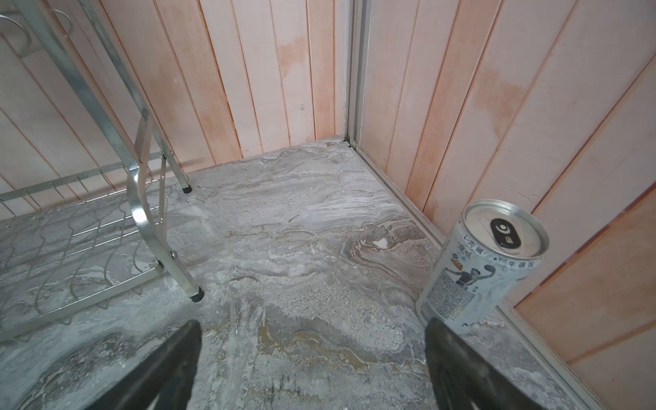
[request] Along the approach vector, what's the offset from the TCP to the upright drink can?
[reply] 6.6cm
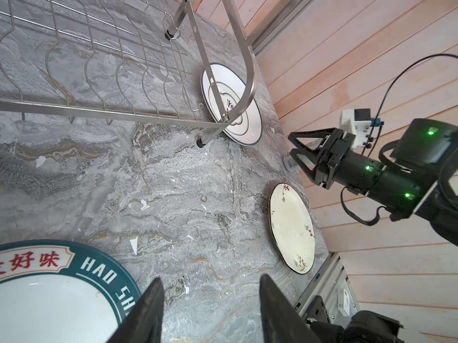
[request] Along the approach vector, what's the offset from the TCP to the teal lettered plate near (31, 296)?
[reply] 4.8cm
